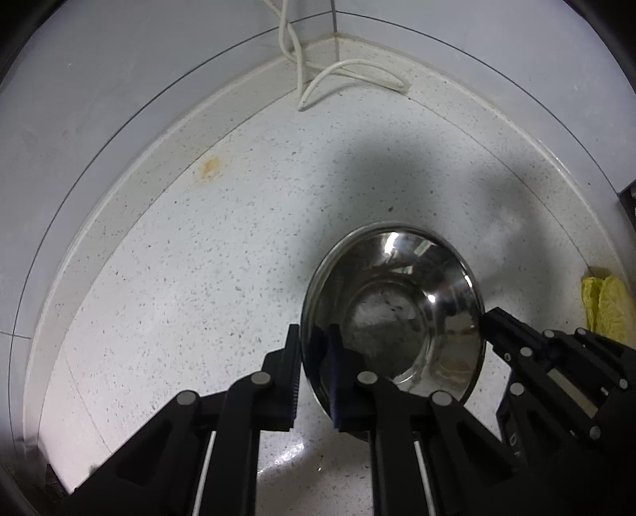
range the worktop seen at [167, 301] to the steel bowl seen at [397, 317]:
18.3 cm
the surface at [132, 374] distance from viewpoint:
16.3 cm
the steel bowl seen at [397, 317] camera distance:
15.4 cm
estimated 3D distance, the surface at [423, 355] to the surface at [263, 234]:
14.7 cm
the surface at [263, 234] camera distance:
18.6 cm
